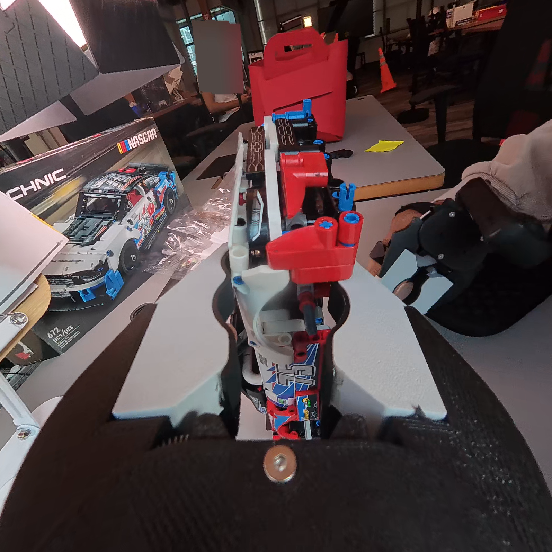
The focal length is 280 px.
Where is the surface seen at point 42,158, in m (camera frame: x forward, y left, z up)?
(0.408, 0.335, 0.168)

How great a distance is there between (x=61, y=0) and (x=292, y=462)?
1.356 feet

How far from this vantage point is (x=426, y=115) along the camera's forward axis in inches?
133.15

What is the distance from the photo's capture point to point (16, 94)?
317 millimetres

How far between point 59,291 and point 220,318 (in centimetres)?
48.2

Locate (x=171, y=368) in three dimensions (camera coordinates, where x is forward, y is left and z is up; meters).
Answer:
(0.073, 0.027, -0.024)

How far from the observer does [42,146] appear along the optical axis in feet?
3.381

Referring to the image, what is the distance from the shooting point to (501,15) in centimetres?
358.7

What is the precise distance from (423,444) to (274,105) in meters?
0.976

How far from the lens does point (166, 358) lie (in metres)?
0.075

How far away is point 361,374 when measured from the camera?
0.070 meters

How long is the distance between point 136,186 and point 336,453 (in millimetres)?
591

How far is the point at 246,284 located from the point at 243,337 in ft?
0.323

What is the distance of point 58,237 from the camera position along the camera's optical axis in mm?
399

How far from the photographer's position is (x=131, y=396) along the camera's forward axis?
0.066m

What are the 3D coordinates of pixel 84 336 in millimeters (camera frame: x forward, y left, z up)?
(490, 328, -105)

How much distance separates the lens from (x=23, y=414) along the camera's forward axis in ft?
1.062

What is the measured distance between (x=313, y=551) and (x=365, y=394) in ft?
0.104
